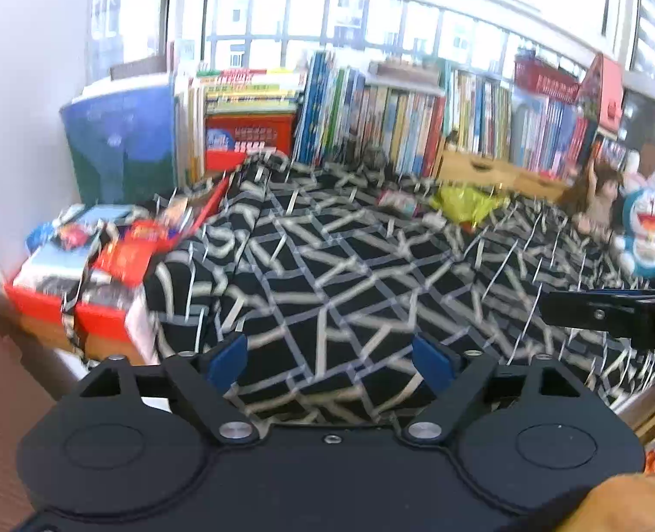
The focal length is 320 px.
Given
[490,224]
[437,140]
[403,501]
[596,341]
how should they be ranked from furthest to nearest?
[437,140] > [490,224] > [596,341] > [403,501]

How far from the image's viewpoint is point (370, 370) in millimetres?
348

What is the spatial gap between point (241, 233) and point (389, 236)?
0.254 meters

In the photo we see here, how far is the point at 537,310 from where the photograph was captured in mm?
445

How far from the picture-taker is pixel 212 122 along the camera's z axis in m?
0.677

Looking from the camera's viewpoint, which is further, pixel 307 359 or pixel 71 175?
pixel 71 175

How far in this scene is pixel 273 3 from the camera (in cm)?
74.7

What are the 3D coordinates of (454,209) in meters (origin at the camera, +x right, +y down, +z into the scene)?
(0.272, -0.120, 0.647)

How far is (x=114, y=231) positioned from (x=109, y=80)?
0.426 metres

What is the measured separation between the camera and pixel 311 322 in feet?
1.290

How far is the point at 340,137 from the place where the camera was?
75.7 cm

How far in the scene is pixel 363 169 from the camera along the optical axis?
763 mm

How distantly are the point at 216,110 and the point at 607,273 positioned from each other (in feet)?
3.301

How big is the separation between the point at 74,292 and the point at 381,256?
0.450 meters

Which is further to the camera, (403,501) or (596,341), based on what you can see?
(596,341)

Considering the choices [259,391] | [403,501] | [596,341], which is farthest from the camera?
[596,341]

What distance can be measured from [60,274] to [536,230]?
3.082ft

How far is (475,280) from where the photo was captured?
491mm

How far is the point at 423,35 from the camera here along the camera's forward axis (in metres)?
0.801

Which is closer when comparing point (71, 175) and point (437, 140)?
point (71, 175)

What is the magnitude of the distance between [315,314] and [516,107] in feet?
2.612

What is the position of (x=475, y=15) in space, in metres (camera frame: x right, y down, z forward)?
(0.431, -0.729, 0.652)

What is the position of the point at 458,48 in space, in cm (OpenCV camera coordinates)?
(42.5, -70.7, 81.3)
